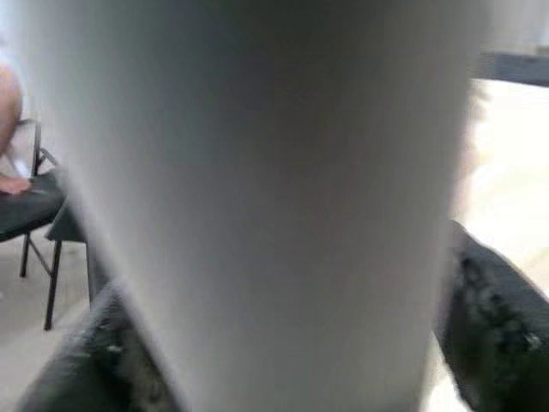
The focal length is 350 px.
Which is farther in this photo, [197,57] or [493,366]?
[493,366]

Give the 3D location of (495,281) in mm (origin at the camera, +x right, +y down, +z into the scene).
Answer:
(39, 14, 60)

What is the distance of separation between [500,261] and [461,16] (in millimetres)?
46

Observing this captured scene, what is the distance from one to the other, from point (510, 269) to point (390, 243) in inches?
1.23

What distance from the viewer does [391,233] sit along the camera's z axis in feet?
0.160

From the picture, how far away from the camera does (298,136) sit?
0.042 metres

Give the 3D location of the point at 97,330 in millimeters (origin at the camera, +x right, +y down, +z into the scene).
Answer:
(-29, 21, 58)

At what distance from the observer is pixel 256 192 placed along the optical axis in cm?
4.5

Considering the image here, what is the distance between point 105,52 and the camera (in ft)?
0.127

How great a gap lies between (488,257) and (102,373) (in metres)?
0.071

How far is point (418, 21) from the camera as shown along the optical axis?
0.124 feet

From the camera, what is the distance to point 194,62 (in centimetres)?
3.9

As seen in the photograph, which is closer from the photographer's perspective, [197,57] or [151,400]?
[197,57]

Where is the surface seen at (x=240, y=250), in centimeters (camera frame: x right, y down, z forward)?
(-0.4, 0.7, 4.9)

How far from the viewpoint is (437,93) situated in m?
0.042

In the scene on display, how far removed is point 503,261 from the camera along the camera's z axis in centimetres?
6.5

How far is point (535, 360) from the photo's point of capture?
5.5 centimetres

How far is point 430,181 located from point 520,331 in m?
0.032
